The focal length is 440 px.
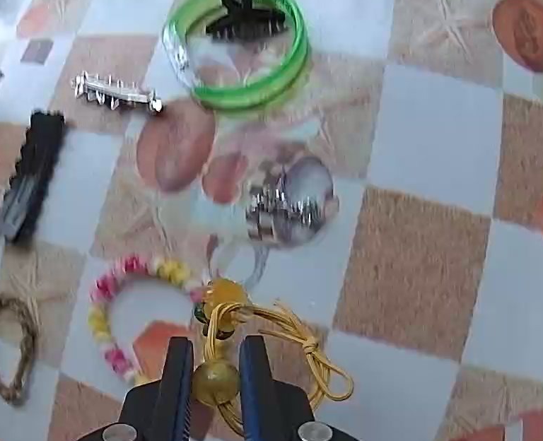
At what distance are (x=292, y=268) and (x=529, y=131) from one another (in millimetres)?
138

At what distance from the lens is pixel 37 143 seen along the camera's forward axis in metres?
0.228

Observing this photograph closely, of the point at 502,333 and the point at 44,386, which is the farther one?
the point at 44,386

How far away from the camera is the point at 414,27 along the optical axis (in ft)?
0.677

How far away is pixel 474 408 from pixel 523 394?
0.025 m

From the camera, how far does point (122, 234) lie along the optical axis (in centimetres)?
21.2

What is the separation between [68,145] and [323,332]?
0.173 m

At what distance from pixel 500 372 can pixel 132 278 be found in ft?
0.597

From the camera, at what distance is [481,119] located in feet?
0.629

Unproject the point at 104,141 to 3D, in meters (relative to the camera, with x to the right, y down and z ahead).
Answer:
(-0.091, -0.044, 0.225)

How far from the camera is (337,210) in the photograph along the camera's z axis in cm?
19.6

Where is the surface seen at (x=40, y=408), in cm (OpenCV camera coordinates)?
(-12.7, 10.6, 20.2)

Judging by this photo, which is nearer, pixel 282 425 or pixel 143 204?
pixel 282 425

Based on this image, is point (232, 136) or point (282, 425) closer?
point (282, 425)

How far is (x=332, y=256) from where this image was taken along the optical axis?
19.2 centimetres

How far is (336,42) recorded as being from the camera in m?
0.212

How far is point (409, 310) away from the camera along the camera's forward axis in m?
0.182

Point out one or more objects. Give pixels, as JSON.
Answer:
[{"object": "yellow bead hair tie", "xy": [224, 325]}]
